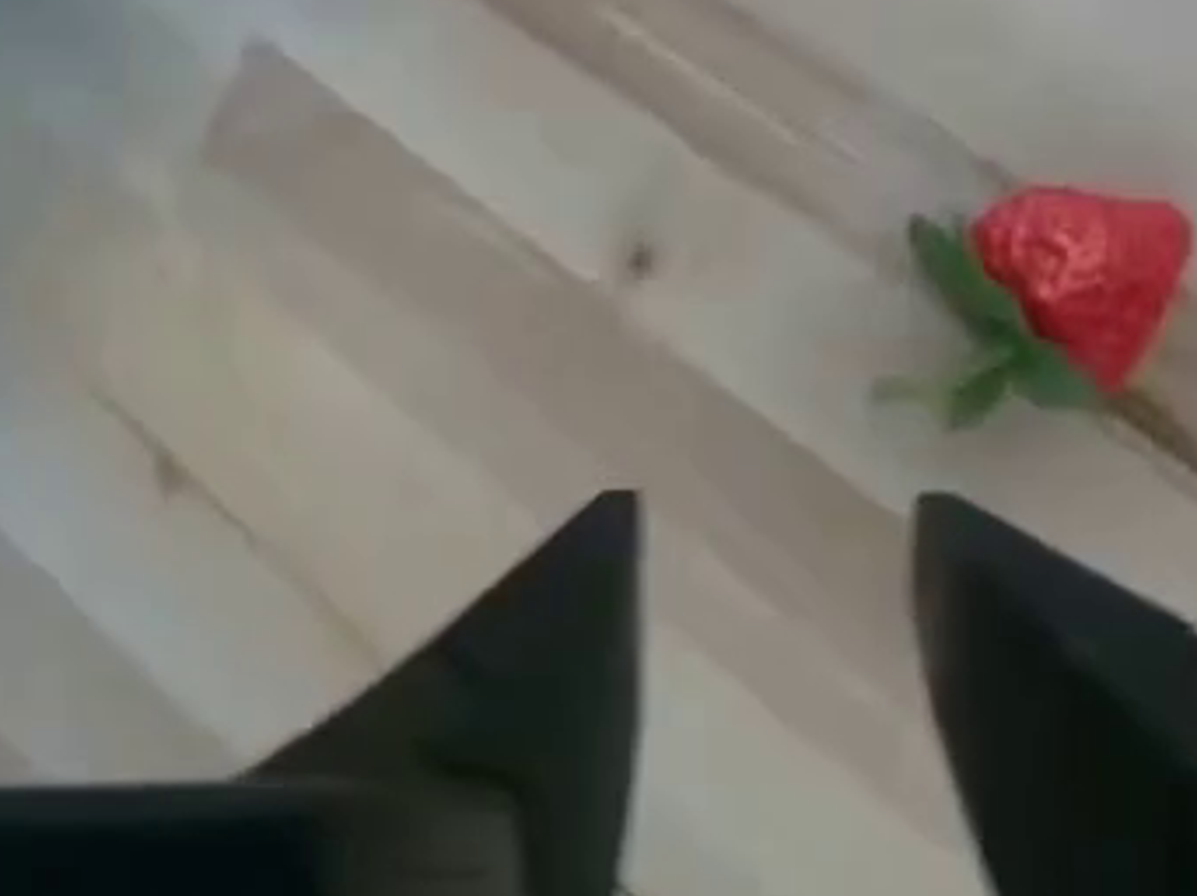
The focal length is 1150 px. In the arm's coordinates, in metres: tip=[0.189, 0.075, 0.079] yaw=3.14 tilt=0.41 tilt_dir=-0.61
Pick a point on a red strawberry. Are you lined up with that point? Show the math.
Red strawberry: at (1083, 281)
Spot straight below the gripper: (941, 393)
Gap right in the picture ≈ 0.022 m
Gap up in the picture ≈ 0.021 m
Picture right, in the arm's axes = (cos(yaw), sin(yaw)) = (cos(3.14), sin(3.14)) = (-1.000, 0.002)
Picture up, in the arm's axes = (-sin(yaw), cos(yaw)) = (-0.002, -1.000)
Move = gap right * picture right + gap up * picture up = 0.022 * (-1.000, 0.002) + 0.021 * (-0.002, -1.000) = (-0.022, -0.021) m
New position = tip + move = (0.189, 0.075) + (-0.022, -0.021) = (0.167, 0.054) m
Distance to move = sqrt((-0.022)^2 + (-0.021)^2) = 0.030 m
Lined up (within 0.02 m)? 0.030 >= 0.02, so no
